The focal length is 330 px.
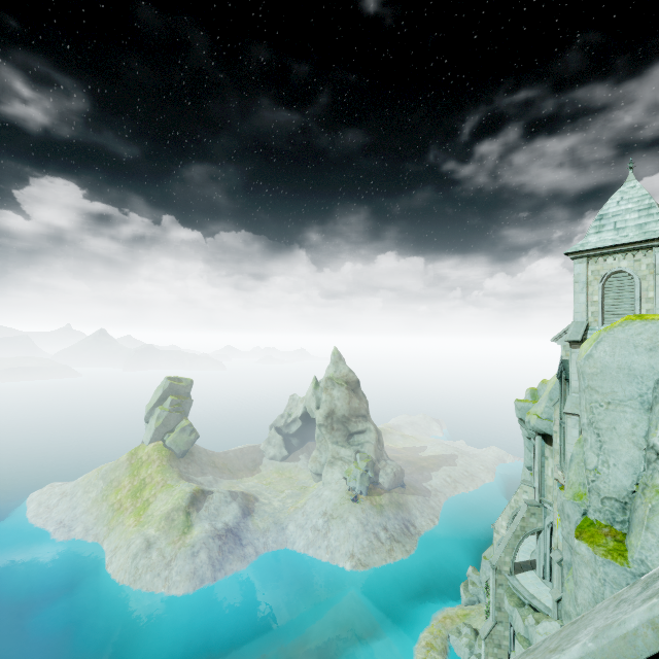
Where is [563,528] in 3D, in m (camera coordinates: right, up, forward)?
(5.31, -4.51, 7.46)

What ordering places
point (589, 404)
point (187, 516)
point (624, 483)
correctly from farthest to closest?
point (187, 516) > point (589, 404) > point (624, 483)

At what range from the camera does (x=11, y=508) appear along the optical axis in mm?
75250

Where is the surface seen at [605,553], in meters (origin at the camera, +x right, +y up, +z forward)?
(4.84, -3.92, 5.77)

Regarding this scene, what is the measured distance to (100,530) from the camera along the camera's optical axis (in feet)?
193

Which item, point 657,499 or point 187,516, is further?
point 187,516

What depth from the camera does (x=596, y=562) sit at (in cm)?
584

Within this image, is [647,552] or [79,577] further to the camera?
[79,577]

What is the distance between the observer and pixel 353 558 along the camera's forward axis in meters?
52.9

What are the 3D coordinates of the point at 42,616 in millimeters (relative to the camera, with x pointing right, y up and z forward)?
(-40306, -40306, 46312)

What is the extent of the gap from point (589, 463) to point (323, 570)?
58213mm

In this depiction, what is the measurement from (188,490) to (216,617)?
20691 mm

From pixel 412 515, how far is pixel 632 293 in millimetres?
58437

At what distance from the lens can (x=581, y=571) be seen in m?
6.20

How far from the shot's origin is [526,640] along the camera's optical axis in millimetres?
25453

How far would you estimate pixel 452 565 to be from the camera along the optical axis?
183ft

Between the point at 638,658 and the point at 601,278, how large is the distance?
26.1m

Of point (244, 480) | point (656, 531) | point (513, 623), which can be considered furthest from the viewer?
point (244, 480)

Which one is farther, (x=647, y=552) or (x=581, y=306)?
(x=581, y=306)

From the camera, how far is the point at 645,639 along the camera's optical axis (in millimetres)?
2066

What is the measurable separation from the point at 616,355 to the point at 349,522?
6069 cm

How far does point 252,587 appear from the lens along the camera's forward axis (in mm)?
48812

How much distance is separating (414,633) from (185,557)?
1319 inches
